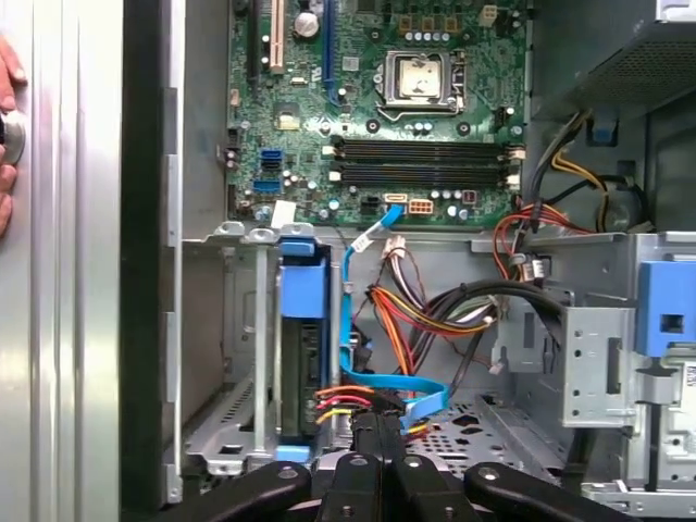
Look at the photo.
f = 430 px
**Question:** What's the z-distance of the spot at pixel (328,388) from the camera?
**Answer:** 225 mm.

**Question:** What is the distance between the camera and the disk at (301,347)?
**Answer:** 228 mm.

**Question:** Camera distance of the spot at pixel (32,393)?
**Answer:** 388 mm.

